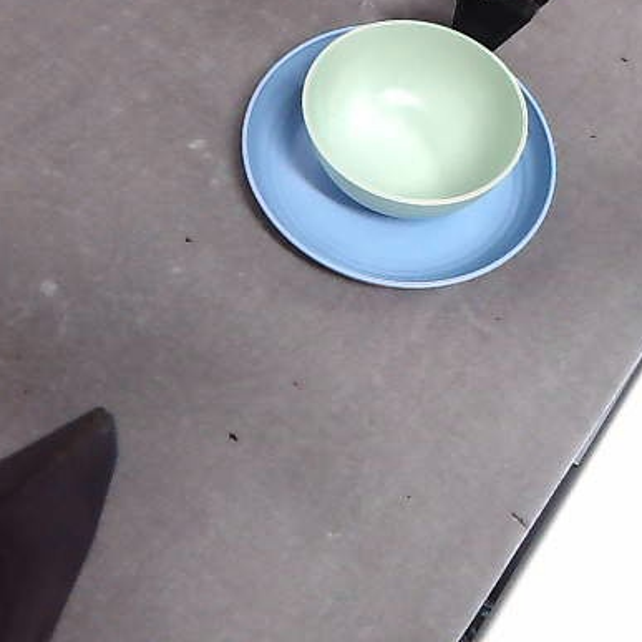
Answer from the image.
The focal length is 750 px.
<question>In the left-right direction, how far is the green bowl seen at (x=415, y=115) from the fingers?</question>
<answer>right by 0.4 inches</answer>
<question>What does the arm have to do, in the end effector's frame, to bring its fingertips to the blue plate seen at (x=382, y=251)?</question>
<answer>left by 0.4 inches, down by 3.7 inches, forward by 12.8 inches</answer>
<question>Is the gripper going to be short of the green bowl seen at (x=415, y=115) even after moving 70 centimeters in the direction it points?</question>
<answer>no</answer>
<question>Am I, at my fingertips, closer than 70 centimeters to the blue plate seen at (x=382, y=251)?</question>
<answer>yes</answer>
